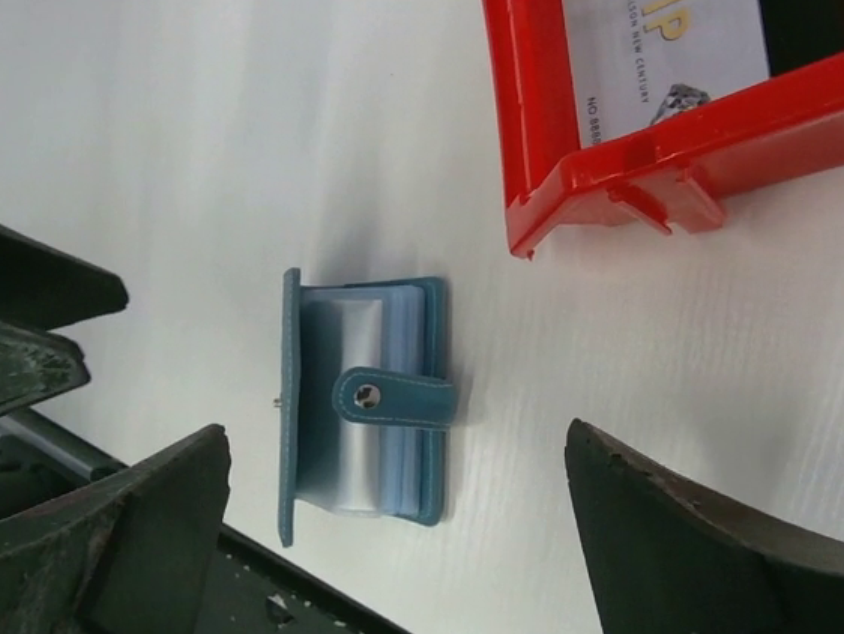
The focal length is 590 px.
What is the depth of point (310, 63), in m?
0.299
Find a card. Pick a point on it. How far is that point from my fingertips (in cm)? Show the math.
Where the fingertips would meet: at (399, 435), depth ~ 14.9 cm
Card: at (670, 50), depth ~ 17.5 cm
Ahead = object depth - fingertip depth = 17.5 - 14.9 = 2.6 cm
Right of the fingertips ~ 8.1 cm
Down from the fingertips ~ -11.2 cm
Total distance = sqrt(ahead**2 + right**2 + down**2) = sqrt(2.6**2 + 8.1**2 + (-11.2)**2) = 14.1 cm
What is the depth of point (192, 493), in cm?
12.1
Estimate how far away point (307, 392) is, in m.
0.263
